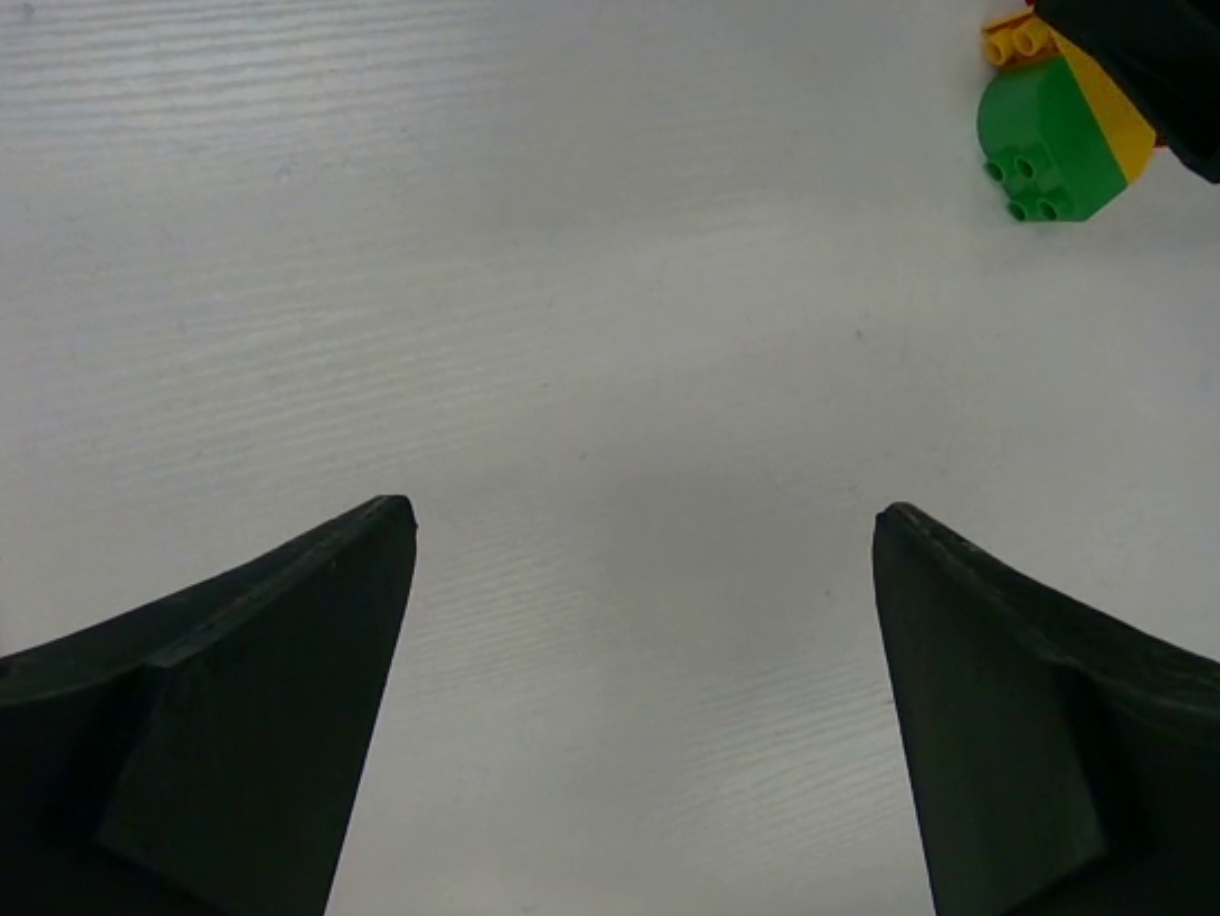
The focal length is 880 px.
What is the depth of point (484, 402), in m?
0.269
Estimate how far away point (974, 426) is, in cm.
31.1
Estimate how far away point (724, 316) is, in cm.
28.2
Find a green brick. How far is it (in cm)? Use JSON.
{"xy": [1053, 164], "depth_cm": 26.3}
